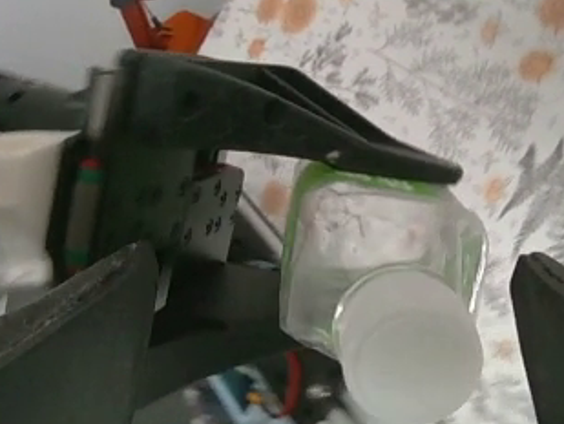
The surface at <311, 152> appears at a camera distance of 0.218 metres.
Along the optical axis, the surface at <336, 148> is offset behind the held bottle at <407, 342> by 0.064 metres.
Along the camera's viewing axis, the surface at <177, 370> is 0.219 metres out.
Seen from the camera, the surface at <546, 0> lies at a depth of 0.431 metres.
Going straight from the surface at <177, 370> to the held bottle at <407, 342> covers 0.087 metres.
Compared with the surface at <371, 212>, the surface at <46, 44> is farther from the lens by 0.493 metres.
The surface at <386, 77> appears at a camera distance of 0.518 metres.
